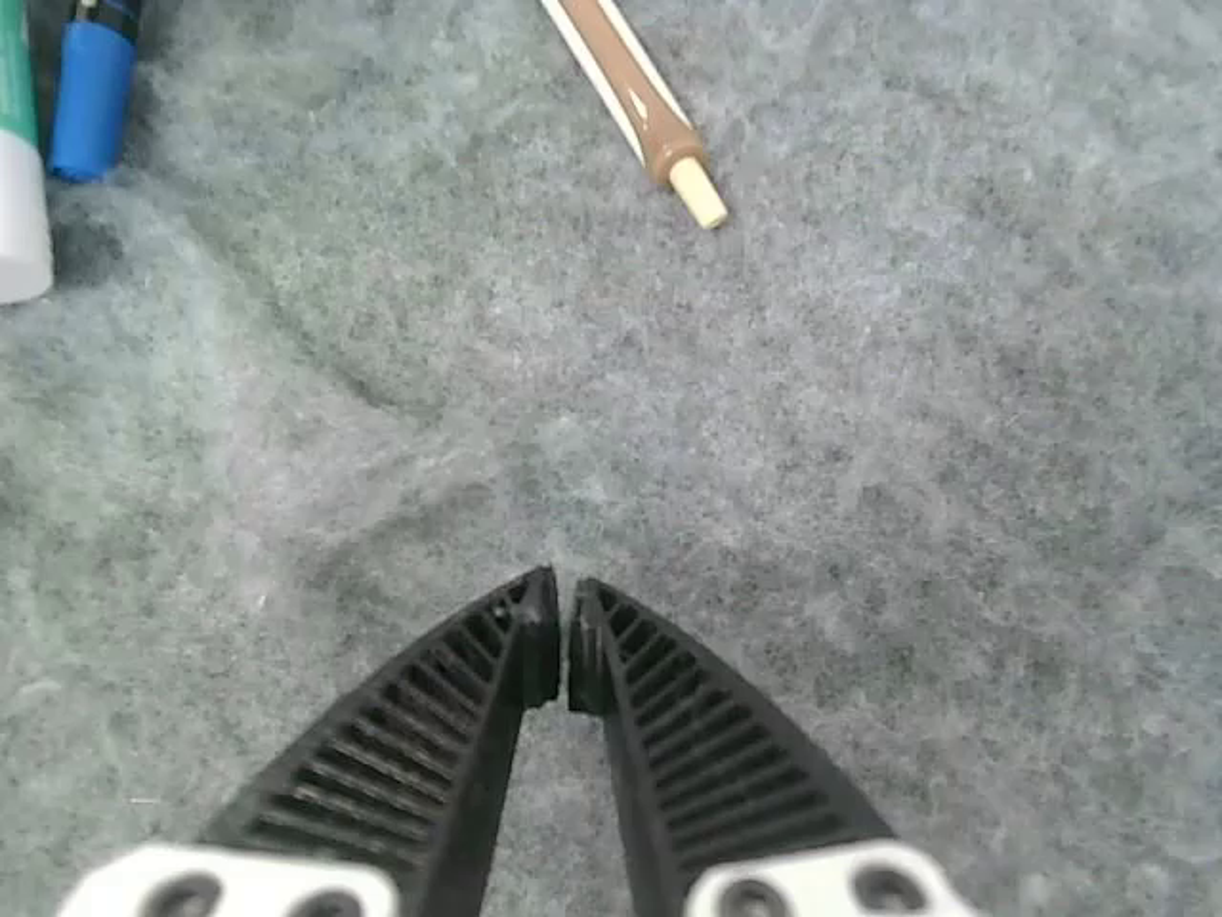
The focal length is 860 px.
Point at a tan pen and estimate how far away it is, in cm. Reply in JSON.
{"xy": [596, 29], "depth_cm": 16.1}
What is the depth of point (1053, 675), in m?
0.151
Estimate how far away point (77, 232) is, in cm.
14.8
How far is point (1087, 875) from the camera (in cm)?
14.4
